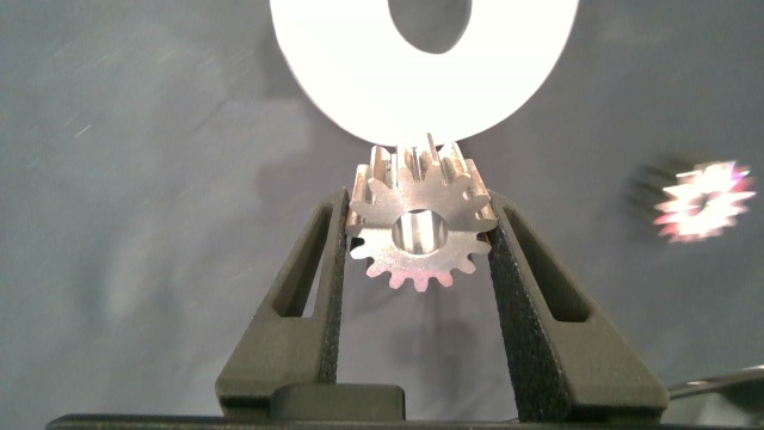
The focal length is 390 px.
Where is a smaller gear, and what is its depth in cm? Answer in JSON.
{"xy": [420, 227], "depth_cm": 11.7}
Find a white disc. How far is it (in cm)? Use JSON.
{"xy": [357, 72], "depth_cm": 18.9}
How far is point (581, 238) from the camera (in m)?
0.255
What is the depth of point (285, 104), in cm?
19.7
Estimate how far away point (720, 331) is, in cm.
31.2
